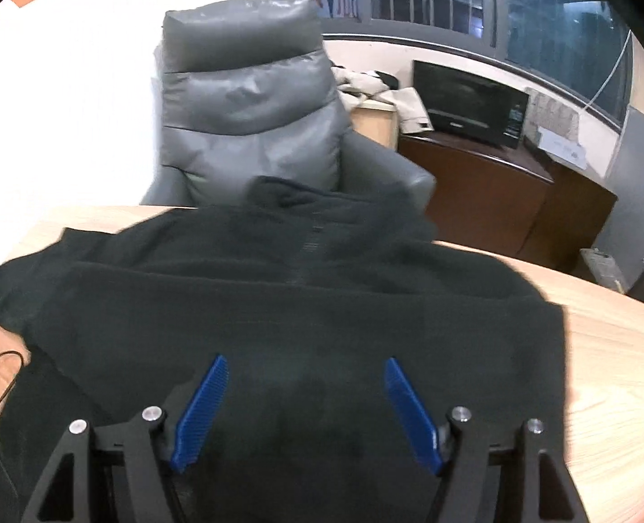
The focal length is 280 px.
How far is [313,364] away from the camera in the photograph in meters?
0.18

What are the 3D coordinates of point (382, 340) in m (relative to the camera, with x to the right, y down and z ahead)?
(0.044, 0.055, 0.188)

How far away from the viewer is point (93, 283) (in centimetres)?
23.3

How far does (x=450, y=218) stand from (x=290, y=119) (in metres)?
0.74

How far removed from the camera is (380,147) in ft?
2.37

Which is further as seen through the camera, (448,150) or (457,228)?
(457,228)

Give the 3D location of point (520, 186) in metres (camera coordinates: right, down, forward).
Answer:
(0.791, -0.316, 0.874)

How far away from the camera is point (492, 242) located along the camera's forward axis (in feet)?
3.53

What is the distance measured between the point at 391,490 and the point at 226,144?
2.862 ft

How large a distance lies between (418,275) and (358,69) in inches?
53.42

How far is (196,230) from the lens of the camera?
287 mm

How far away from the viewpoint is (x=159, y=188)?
2.157ft

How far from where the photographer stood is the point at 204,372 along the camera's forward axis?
0.302ft

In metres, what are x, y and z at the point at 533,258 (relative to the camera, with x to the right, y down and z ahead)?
(1.024, -0.041, 1.056)

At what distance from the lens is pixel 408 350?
0.18 m

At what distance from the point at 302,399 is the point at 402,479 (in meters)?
0.08

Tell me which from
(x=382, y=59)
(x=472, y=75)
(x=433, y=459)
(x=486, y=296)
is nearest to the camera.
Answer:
(x=433, y=459)

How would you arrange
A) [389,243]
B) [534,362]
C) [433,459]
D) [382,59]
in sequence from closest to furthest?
[433,459] → [534,362] → [389,243] → [382,59]

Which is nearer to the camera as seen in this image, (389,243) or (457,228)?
(389,243)

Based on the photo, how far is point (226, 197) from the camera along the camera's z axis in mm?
783

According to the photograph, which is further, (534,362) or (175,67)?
(175,67)

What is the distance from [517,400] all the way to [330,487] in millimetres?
142

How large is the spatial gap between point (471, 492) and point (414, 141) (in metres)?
1.06
